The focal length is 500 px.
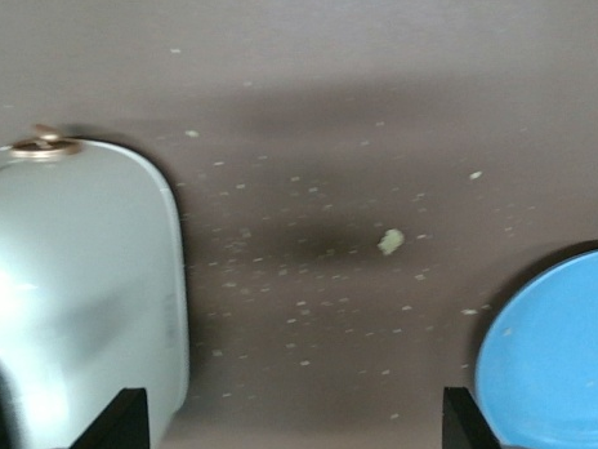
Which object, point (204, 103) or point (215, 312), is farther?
point (215, 312)

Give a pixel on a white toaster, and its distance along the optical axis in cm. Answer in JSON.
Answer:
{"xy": [43, 281], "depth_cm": 22.0}

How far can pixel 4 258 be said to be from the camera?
212 mm

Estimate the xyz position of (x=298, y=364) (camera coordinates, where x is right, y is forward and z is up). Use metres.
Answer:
(0.000, 0.403, -0.112)

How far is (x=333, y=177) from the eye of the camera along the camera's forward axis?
346mm

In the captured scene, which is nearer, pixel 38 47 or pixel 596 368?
pixel 38 47

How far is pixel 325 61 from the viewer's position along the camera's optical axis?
31.9 cm

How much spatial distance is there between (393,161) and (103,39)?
0.207m

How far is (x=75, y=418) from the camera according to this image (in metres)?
0.241

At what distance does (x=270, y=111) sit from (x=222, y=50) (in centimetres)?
4.9

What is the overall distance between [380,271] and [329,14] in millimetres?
181

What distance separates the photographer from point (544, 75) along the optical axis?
309 mm

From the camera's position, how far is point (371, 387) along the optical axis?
0.405 meters

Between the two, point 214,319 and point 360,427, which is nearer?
point 214,319

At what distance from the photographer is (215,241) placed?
1.217 ft

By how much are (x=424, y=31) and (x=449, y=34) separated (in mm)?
16

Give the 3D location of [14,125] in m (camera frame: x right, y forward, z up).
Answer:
(-0.196, 0.353, 0.068)

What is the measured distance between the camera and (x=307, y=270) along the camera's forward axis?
37.3 centimetres
